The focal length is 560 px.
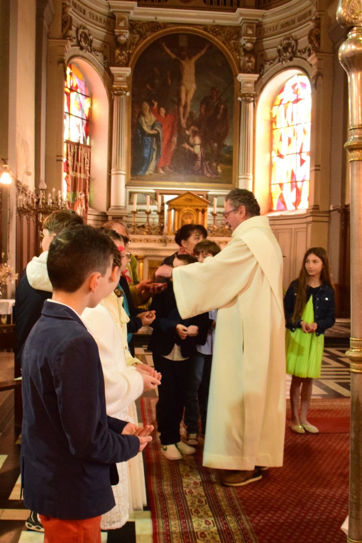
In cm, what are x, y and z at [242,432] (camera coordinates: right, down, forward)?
(39, 102, 348)

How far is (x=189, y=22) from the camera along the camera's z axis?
15.9m

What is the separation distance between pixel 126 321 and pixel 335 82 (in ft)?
42.8

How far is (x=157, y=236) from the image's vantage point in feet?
47.4

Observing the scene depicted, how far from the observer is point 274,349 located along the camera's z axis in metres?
3.54

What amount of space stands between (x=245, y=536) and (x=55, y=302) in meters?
1.84

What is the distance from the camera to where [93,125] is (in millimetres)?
15948

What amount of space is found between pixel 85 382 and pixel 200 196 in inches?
531

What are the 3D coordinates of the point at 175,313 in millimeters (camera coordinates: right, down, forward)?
(-39, 295, 3866)

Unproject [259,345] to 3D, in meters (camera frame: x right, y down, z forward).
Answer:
(0.49, 0.47, 3.49)

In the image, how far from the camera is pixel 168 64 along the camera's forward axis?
16.0 m

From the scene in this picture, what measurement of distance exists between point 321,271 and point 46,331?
11.4 feet

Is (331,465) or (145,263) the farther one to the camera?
(145,263)

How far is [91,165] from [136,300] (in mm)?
12674

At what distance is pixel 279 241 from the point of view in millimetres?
15495

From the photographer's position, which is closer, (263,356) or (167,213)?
(263,356)

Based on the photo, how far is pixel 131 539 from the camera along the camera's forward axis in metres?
2.73

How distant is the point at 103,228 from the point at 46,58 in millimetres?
11398

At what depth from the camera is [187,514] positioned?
9.98 ft

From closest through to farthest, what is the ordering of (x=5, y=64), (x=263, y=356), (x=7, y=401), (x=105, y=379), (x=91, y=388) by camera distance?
(x=91, y=388)
(x=105, y=379)
(x=263, y=356)
(x=7, y=401)
(x=5, y=64)

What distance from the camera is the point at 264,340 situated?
3.49m

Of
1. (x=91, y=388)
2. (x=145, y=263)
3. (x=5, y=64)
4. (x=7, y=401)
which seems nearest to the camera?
(x=91, y=388)
